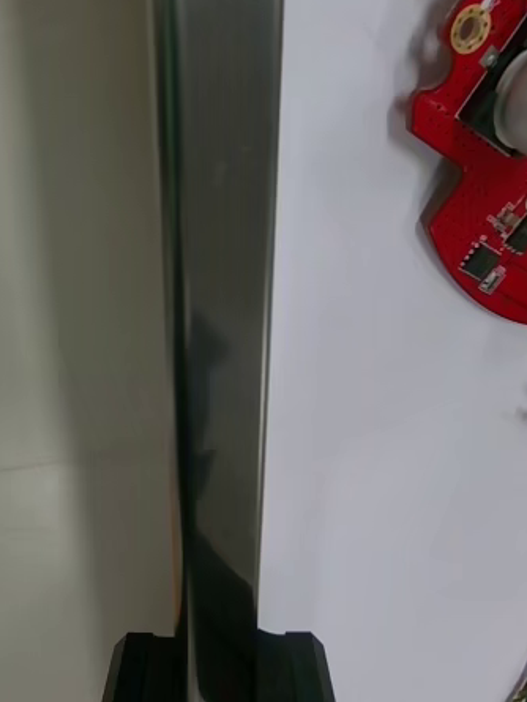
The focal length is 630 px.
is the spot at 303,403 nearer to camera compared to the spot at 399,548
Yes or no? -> Yes.
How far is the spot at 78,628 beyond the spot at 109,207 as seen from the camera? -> Approximately 4.1 cm.
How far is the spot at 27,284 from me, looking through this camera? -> Approximately 10.0 cm.
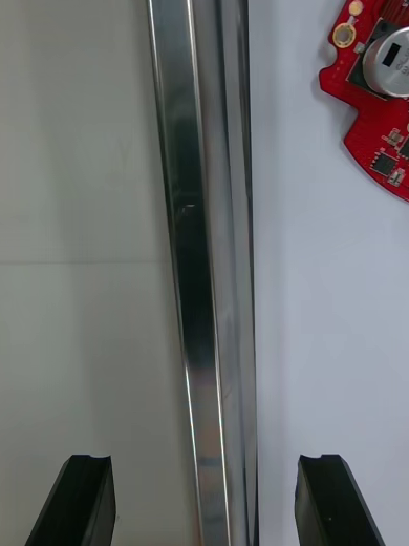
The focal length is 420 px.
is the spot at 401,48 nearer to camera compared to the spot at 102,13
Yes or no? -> Yes.
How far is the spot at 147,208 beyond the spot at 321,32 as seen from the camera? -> Approximately 2.5 cm.
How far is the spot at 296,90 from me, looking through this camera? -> Approximately 12.3 cm.
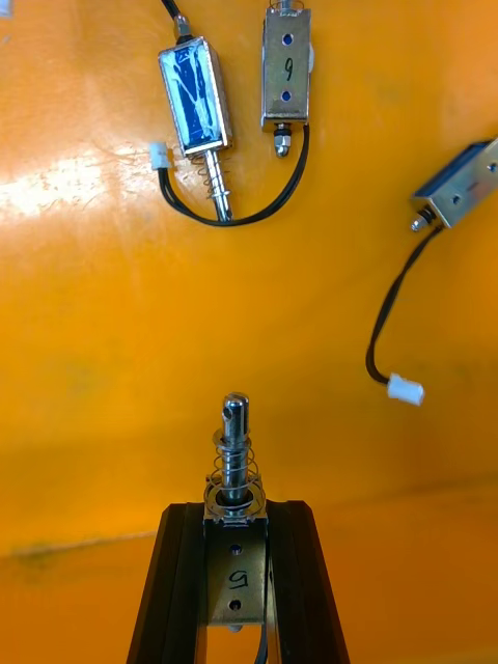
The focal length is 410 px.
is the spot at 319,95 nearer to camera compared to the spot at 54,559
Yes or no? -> Yes.
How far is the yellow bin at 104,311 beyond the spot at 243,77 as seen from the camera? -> Approximately 2.2 cm.
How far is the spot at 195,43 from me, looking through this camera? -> Approximately 11.7 cm.
